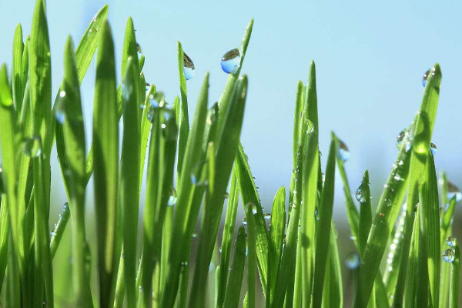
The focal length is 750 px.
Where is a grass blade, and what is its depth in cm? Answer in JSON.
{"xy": [276, 240], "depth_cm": 11.7}
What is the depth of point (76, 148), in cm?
9.6
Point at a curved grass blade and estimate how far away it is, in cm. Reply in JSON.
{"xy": [259, 217], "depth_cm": 11.7}
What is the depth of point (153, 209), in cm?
9.9
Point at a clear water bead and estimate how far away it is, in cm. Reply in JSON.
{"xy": [188, 67], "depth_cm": 12.8}
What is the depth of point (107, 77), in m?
0.094
